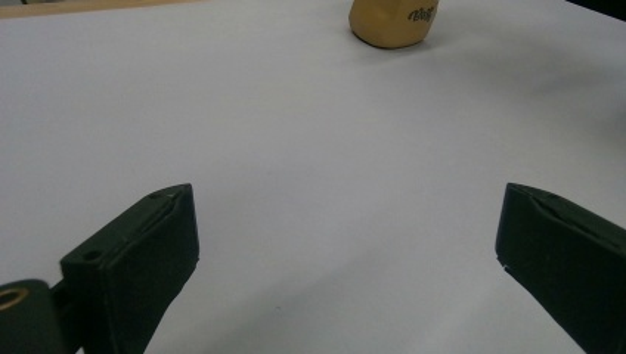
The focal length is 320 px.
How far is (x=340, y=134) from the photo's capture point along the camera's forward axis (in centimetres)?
21.3

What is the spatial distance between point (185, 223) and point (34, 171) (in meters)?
0.14

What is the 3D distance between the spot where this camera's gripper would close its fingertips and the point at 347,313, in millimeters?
52

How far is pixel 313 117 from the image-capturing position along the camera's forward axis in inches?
8.80

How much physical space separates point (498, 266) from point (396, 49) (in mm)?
234

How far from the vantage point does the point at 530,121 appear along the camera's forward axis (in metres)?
0.25

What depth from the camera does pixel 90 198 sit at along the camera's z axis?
0.16 metres

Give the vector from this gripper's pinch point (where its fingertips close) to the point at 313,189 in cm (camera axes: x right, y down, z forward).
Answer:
(-0.9, -0.1, 6.4)

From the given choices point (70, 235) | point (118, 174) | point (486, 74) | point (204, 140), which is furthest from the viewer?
point (486, 74)

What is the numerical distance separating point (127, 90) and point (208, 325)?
0.18 metres

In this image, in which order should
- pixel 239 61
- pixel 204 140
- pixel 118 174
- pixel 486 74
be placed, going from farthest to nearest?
pixel 486 74 > pixel 239 61 > pixel 204 140 > pixel 118 174

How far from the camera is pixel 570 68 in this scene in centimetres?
32.7

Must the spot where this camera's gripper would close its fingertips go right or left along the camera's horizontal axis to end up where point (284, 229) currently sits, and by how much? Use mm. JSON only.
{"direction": "left", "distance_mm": 24}

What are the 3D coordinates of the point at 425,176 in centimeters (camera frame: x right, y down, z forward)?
(6.8, -0.1, 19.3)

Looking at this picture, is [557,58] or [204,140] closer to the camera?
[204,140]

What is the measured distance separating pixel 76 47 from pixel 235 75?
0.434 ft

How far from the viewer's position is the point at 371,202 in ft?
0.57

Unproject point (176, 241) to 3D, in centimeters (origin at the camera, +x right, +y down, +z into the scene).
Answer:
(-3.3, 1.5, 7.6)

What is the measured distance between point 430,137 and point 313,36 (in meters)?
0.17

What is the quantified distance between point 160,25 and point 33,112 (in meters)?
0.15

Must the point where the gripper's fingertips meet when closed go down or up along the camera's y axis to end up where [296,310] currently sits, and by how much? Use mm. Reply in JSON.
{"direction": "down", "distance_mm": 47}

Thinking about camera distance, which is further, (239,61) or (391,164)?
(239,61)

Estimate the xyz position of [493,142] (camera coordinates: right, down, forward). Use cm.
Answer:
(12.7, -2.5, 22.5)

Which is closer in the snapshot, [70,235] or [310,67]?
[70,235]

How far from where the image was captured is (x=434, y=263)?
152 millimetres

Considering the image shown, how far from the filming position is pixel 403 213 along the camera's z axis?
17.1 cm

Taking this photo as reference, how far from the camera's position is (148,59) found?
0.834ft
